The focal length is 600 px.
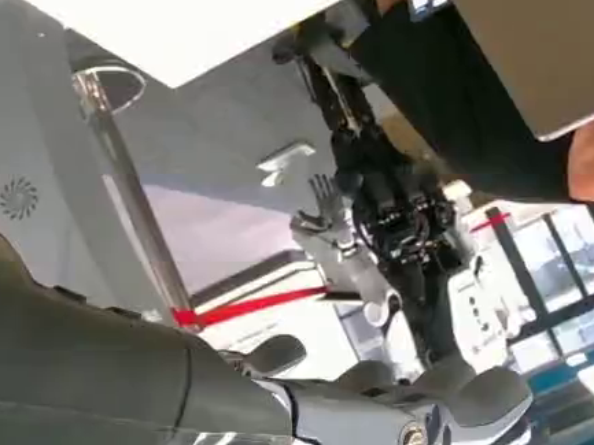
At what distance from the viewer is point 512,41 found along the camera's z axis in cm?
32.7

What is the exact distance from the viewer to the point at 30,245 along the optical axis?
1339mm

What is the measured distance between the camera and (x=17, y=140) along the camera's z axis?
135.5 cm

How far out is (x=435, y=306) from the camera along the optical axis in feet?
6.11

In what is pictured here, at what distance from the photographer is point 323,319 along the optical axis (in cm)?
527.1

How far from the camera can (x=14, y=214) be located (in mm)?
1353

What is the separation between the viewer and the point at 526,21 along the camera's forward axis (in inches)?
12.91

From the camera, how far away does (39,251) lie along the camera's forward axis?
1.33m

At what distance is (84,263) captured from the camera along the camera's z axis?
1298 mm
